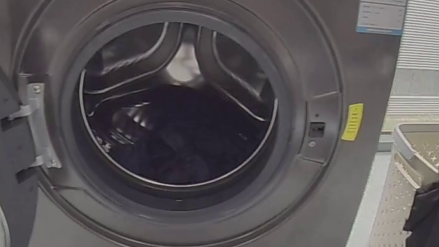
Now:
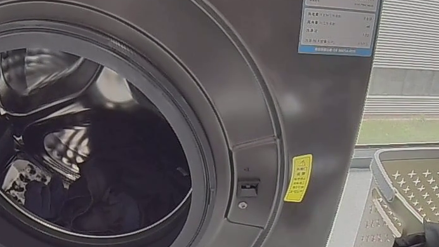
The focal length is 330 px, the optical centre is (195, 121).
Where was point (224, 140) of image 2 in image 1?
[303, 92]
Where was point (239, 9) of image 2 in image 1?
[320, 2]
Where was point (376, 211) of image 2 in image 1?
[398, 172]
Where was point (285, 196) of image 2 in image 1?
[343, 136]
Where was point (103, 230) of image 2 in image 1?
[184, 182]
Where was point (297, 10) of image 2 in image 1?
[356, 4]
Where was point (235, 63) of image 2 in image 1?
[315, 37]
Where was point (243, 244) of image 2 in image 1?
[310, 177]
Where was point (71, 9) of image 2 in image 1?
out of view
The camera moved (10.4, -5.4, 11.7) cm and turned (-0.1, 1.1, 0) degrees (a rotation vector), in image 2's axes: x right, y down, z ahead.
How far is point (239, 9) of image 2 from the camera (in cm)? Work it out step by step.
In image 1: (320, 2)
Lens distortion: too large to triangulate
Depth ≈ 23.8 cm
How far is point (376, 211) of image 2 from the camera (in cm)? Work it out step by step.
In image 1: (398, 172)
Lens distortion: too large to triangulate
Depth ≈ 54.4 cm
